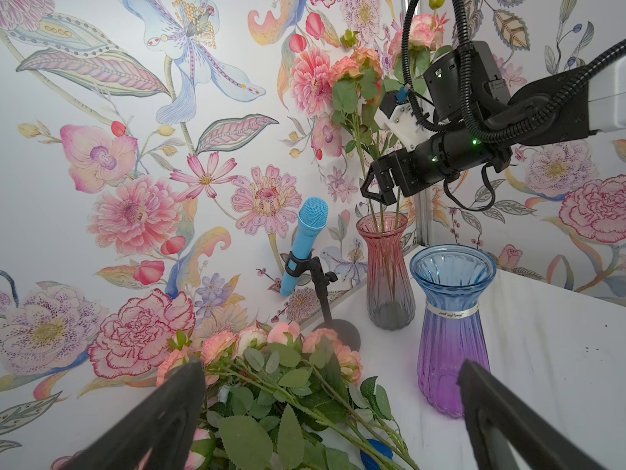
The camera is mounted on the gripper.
1. What advance is still needed to bring the fingertips level with the vase @ (452, 270)? A rough figure will do.
241 mm
2. What left-right shift would put the TCP in line with the vase @ (452, 270)? A rough figure will do.
Right 166 mm
3. Along the gripper's forward direction, how far do the fingertips have left to the blue microphone? A rough figure will do.
319 mm
4. which way to nudge the arm for the blue microphone, left or right
Left
